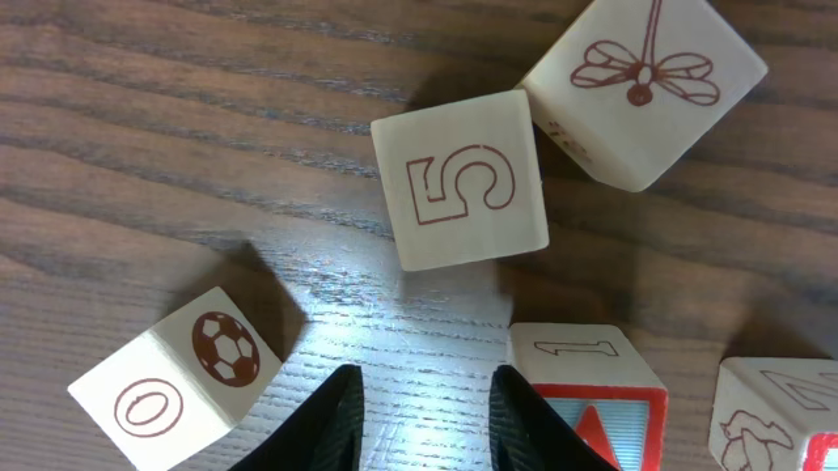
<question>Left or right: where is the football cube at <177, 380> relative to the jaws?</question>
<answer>Left</answer>
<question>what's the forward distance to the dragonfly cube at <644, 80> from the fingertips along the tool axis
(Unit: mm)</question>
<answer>Approximately 7 millimetres</answer>
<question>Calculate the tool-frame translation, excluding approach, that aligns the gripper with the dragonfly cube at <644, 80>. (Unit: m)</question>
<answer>0.040 metres to the right, 0.064 metres up</answer>
